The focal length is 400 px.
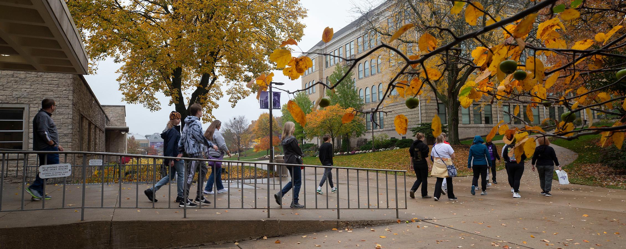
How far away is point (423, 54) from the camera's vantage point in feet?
6.08

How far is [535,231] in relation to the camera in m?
6.05

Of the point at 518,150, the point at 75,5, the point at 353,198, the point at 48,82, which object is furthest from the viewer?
the point at 75,5

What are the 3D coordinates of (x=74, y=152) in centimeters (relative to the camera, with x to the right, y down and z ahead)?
(-333, 39, 554)

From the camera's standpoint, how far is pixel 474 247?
5105 mm

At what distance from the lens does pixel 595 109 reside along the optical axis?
2146 mm

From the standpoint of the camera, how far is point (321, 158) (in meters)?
10.6

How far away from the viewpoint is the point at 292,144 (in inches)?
316

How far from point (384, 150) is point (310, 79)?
32.6m

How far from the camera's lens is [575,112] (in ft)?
6.91

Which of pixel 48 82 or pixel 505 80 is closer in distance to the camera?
pixel 505 80

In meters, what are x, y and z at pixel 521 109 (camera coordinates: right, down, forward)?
(25.24, -1.86, 47.84)

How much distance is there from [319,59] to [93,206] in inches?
2306

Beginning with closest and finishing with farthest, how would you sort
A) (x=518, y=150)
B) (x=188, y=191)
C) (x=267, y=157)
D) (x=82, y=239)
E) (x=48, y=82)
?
(x=518, y=150) < (x=82, y=239) < (x=188, y=191) < (x=48, y=82) < (x=267, y=157)

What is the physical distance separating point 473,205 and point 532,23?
8.03 m

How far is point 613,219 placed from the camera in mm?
6977

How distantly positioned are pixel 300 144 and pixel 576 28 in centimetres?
4973

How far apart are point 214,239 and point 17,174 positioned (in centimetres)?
428

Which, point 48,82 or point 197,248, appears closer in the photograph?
point 197,248

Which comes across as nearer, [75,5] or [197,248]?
[197,248]

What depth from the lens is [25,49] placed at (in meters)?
7.38

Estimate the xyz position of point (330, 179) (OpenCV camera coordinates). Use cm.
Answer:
(48, 158, 1125)

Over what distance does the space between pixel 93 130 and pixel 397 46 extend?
16.3 meters
